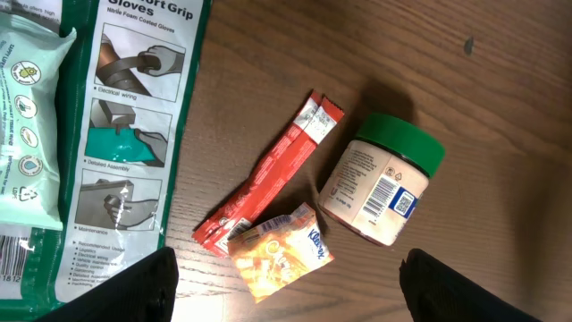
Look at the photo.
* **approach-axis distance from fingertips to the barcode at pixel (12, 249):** 74mm.
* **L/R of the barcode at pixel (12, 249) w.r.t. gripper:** Left.
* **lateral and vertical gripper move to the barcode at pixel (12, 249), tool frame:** Left: 182mm / down: 64mm.
